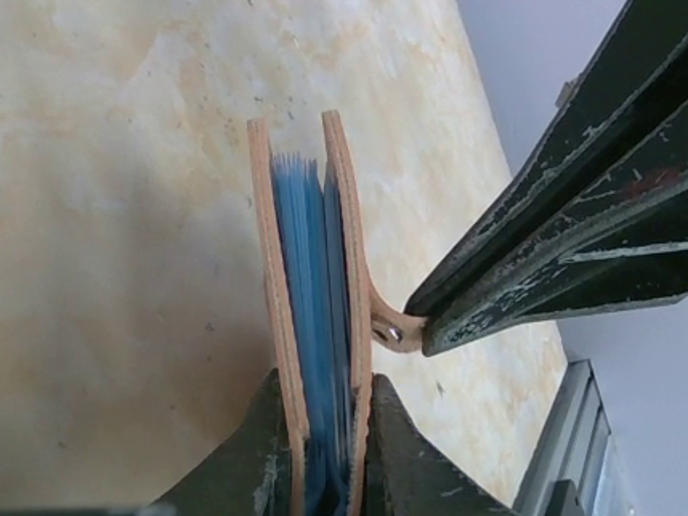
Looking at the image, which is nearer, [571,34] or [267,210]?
[267,210]

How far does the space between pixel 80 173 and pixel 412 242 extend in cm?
20.1

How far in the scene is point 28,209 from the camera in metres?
0.146

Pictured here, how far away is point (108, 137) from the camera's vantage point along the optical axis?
6.81 inches

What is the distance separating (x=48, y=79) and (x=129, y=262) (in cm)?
4.6

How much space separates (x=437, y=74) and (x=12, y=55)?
0.334 meters

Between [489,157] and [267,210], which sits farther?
[489,157]

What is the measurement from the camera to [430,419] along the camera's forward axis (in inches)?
11.89

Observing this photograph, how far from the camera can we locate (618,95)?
0.146 meters

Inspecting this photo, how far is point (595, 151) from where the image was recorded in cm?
15.0

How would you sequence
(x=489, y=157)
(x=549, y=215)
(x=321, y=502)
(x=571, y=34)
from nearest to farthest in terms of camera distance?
1. (x=321, y=502)
2. (x=549, y=215)
3. (x=489, y=157)
4. (x=571, y=34)

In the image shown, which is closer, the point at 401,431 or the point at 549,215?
the point at 401,431

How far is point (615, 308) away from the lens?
0.588 feet

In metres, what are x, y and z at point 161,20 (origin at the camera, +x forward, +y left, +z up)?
(0.206, 0.054, 0.070)

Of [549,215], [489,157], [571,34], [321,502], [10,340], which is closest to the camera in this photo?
[321,502]

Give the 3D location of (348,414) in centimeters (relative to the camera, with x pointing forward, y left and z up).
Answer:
(10.6, -0.1, -2.4)

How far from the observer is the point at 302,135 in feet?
0.871

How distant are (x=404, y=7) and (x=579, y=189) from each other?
0.312 m

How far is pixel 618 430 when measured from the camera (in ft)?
2.122

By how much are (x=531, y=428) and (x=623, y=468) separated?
0.276m

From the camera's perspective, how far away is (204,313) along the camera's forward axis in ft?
0.612

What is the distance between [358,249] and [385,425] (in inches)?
1.17

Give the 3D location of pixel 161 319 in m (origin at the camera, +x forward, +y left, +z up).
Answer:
(0.172, 0.046, -0.016)
